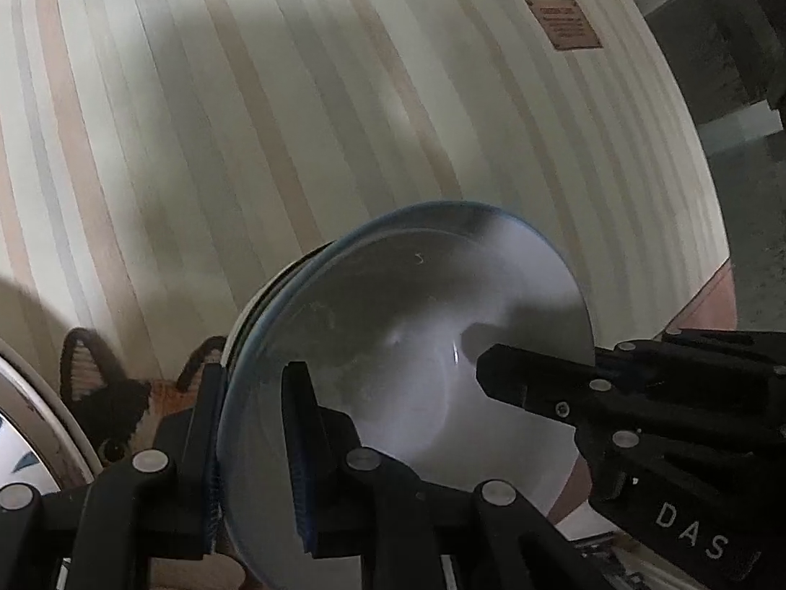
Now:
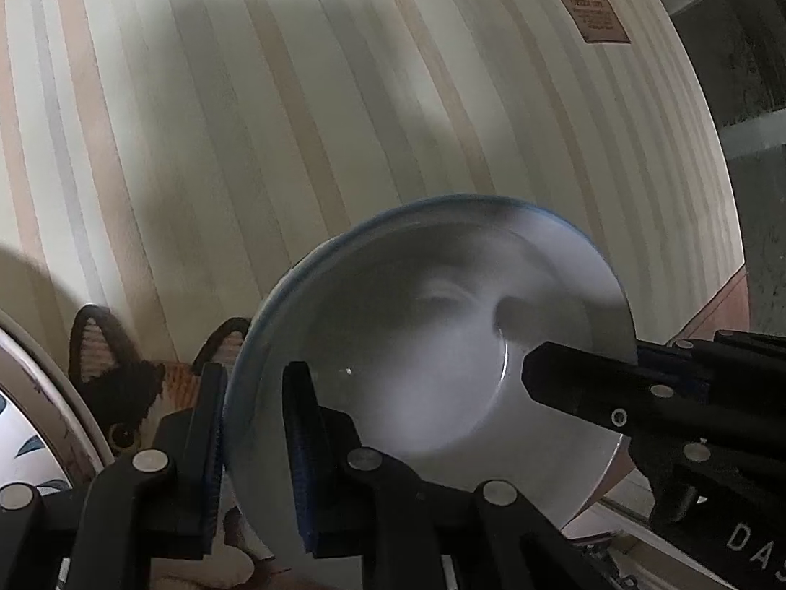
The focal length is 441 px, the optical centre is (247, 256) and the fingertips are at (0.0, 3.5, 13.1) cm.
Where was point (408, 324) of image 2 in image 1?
[383, 332]
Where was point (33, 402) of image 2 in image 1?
[27, 420]
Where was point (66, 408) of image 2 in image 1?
[58, 425]
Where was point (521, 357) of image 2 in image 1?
[475, 360]
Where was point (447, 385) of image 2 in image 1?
[422, 391]
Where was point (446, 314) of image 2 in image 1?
[418, 321]
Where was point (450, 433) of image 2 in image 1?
[428, 438]
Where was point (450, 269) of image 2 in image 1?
[422, 277]
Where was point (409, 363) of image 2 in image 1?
[385, 371]
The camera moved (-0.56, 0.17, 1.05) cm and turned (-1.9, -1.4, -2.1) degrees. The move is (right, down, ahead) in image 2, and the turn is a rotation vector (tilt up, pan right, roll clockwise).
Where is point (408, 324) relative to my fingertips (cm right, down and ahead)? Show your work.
Same point in image 1: (383, 332)
Lens distortion: too large to triangulate
Depth ~ 13.6 cm
Right of the camera ~ 5.2 cm
Down from the camera ~ 2.2 cm
From the fingertips = (right, down, depth) - fingertips = (5.2, 2.2, 13.6) - (0.0, 3.5, 13.1) = (5.2, -1.3, 0.5) cm
Would closing now pinch that exact spot? no
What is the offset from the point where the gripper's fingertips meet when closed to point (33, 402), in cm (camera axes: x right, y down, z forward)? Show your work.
Same point in image 1: (27, 420)
Lens distortion: too large to triangulate
Depth ~ 14.9 cm
Right of the camera ~ -8.3 cm
Down from the camera ~ 5.6 cm
From the fingertips = (right, down, depth) - fingertips = (-8.3, 5.6, 14.9) - (0.0, 3.5, 13.1) = (-8.3, 2.1, 1.8) cm
Would closing now pinch that exact spot? no
